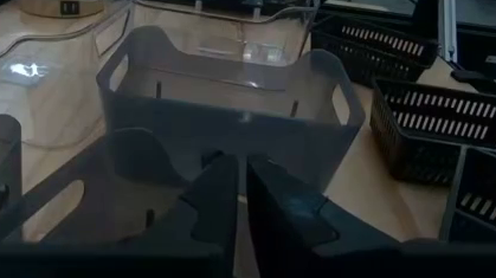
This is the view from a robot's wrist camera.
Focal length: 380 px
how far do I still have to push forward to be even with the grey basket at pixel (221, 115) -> 0.156 m
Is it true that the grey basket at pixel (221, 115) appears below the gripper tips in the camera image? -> no
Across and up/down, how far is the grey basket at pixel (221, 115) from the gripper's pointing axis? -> left: 0.004 m, then down: 0.043 m
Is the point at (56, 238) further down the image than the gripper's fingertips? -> yes
